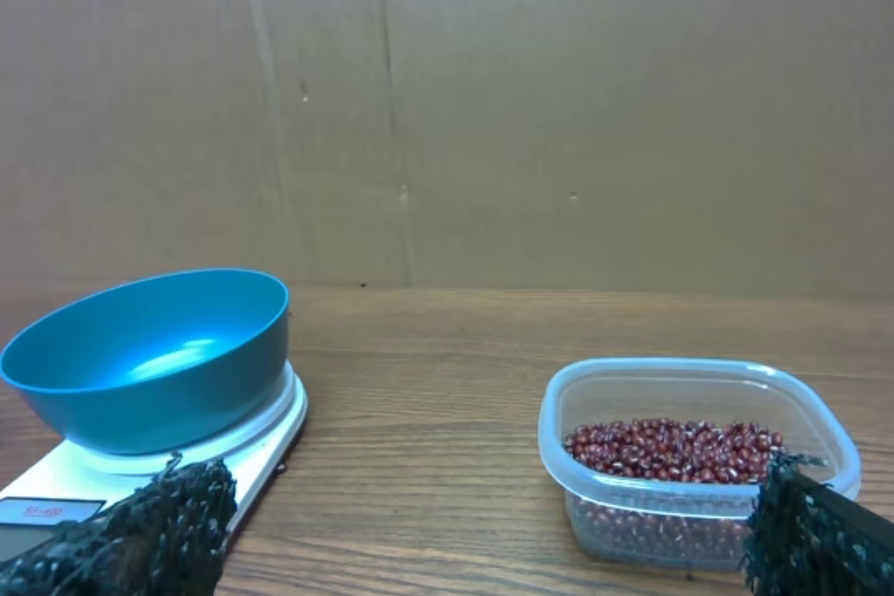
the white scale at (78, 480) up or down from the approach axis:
down
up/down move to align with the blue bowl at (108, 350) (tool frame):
130 millimeters down
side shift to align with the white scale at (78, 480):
264 millimeters left
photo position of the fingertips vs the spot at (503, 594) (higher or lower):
higher
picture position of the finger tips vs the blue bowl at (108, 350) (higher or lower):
lower
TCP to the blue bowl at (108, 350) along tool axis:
269 millimeters
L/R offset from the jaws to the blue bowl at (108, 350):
291 millimeters left
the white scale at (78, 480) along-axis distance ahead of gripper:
181 millimeters
